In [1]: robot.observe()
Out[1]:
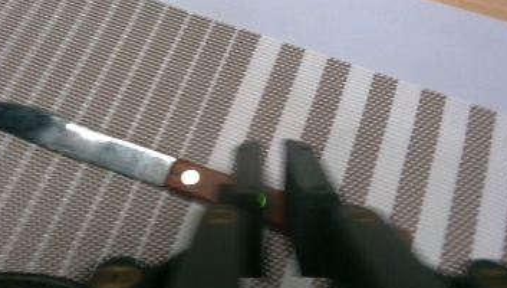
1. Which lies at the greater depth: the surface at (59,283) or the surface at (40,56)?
surface at (40,56)
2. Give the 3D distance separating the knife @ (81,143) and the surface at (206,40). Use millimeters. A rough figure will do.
75
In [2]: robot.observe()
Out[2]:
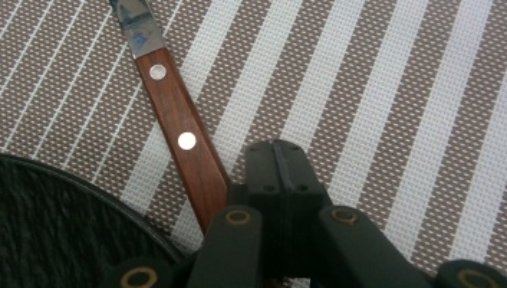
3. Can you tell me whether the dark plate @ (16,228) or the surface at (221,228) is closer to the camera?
surface at (221,228)
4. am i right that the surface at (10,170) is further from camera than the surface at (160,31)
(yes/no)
no
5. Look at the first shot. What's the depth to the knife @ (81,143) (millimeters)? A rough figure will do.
135
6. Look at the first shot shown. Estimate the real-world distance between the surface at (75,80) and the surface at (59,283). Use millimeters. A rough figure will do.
91
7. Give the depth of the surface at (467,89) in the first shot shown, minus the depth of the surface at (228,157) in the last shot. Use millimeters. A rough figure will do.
36
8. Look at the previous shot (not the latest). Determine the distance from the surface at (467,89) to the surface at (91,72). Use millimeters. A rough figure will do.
178
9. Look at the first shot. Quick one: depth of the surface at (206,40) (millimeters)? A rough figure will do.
152
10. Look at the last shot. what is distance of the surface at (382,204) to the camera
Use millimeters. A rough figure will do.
111
